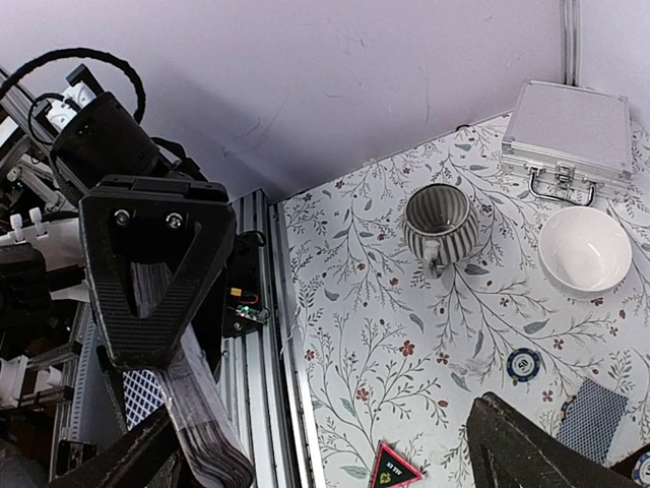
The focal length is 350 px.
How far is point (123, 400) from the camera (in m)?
0.12
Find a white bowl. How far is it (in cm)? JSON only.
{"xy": [585, 249], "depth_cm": 34.8}
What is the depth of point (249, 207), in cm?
68.1
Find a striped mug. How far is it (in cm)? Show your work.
Location: (439, 210)
Opposite edges: (407, 245), (473, 208)
Apparent span = sqrt((473 - 407)^2 + (245 - 208)^2) = 76 px
Actual span: about 9.3 cm
Depth = focal length * actual span / apparent span = 350 * 9.3 / 76 = 42.8 cm
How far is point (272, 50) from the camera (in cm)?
50.6
